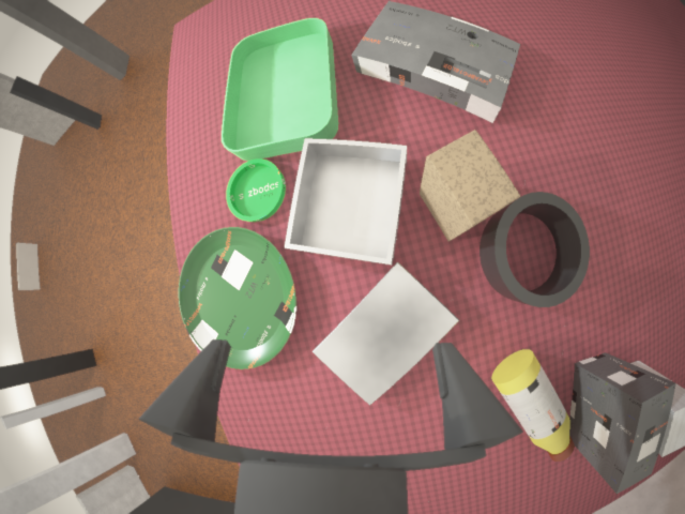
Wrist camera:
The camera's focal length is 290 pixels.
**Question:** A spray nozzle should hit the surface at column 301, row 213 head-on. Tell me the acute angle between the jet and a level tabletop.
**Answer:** Approximately 1°.

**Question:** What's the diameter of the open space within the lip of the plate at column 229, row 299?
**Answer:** Approximately 15 cm.

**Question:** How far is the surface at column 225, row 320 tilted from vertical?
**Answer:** Approximately 90°.

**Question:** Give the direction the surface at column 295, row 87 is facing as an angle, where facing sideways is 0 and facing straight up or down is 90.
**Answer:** Approximately 90°.

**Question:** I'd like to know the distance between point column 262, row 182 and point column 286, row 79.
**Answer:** Approximately 13 cm.

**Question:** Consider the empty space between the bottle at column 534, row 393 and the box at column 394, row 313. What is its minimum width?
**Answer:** Approximately 7 cm.

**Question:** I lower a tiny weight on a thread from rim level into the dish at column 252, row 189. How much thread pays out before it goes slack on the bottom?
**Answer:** Approximately 1 cm.

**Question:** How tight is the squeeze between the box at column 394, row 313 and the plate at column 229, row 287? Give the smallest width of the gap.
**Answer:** Approximately 3 cm.

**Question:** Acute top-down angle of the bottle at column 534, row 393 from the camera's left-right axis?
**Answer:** Approximately 53°.

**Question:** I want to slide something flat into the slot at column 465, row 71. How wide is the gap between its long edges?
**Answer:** Approximately 2 cm.

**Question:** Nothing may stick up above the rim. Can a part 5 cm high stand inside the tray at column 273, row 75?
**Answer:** No.

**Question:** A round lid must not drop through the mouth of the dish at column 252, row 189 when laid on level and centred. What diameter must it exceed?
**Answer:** Approximately 6 cm.

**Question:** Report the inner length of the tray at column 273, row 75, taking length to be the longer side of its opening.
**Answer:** Approximately 17 cm.

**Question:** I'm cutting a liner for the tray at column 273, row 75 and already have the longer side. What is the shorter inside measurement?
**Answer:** Approximately 12 cm.

